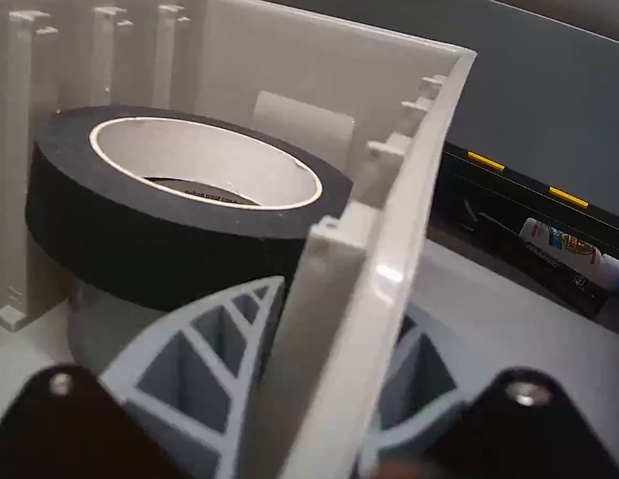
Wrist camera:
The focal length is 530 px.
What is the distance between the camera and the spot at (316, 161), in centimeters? 20.6 cm.
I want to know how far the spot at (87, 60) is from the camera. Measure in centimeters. 18.3 cm.
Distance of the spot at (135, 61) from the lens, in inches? 8.2 in.
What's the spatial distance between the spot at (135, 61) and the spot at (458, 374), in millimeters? 182 mm.
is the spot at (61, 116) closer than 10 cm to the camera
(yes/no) No.
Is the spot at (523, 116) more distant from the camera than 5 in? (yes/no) Yes.
